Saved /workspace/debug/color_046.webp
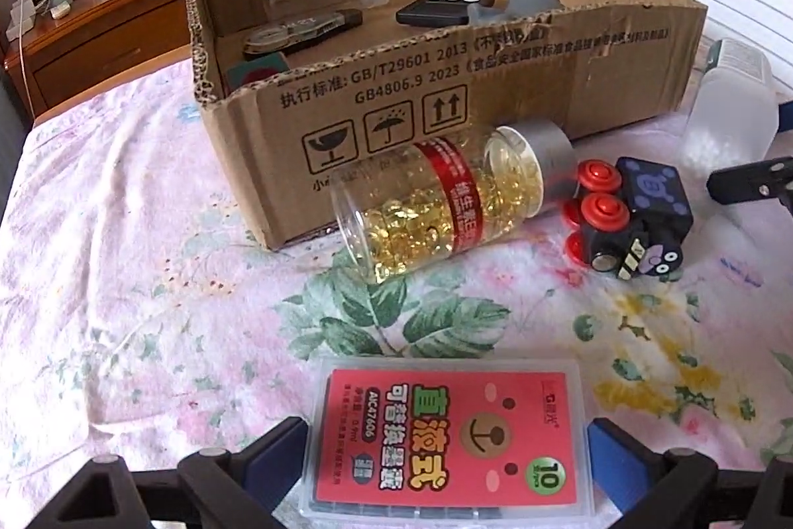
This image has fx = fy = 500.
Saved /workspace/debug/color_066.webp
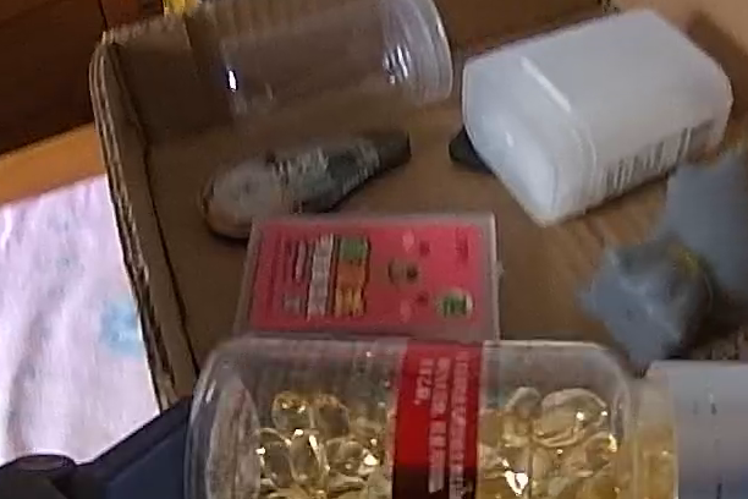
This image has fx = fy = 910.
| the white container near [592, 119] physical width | 7 centimetres |
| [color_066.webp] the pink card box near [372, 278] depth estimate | 30 centimetres |
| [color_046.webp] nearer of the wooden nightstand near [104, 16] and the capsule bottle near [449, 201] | The capsule bottle |
